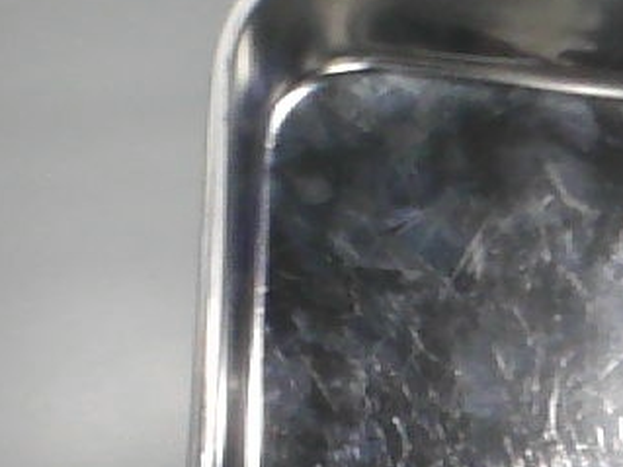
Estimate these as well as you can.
Estimate depth: the silver tray seen at column 500, row 319. Tell me briefly. Answer: Around 19.9 centimeters.
what depth is the point at column 516, row 372 at
Tell me briefly. Answer: Somewhere near 19.5 centimeters.
Estimate depth: the point at column 327, row 466. Tell me briefly. Answer: Maybe 18.0 centimeters.
